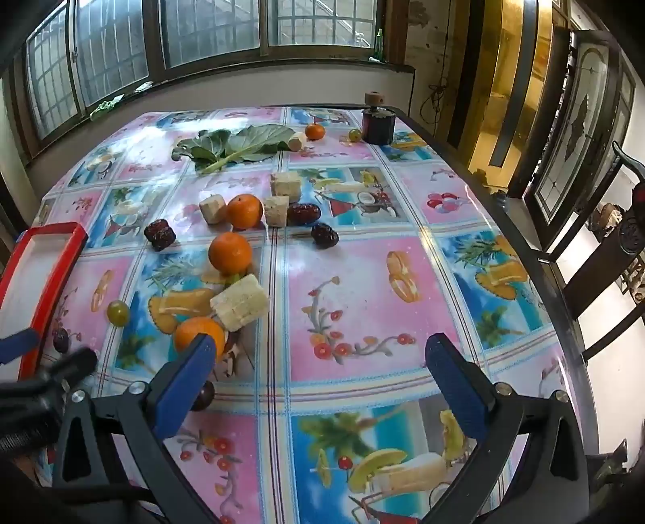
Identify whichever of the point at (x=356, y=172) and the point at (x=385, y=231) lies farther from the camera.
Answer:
The point at (x=356, y=172)
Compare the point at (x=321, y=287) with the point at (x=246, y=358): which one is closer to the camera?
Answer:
The point at (x=246, y=358)
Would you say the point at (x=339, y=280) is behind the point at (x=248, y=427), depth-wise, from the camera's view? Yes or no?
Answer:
Yes
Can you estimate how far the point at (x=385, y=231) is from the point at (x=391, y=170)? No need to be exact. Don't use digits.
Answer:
Thirteen centimetres
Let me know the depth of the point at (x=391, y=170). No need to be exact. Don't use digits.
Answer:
Thirty-one centimetres
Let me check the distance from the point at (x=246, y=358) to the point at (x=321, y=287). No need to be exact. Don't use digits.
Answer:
Eight centimetres
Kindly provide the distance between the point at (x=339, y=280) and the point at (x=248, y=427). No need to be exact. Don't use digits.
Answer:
Thirteen centimetres
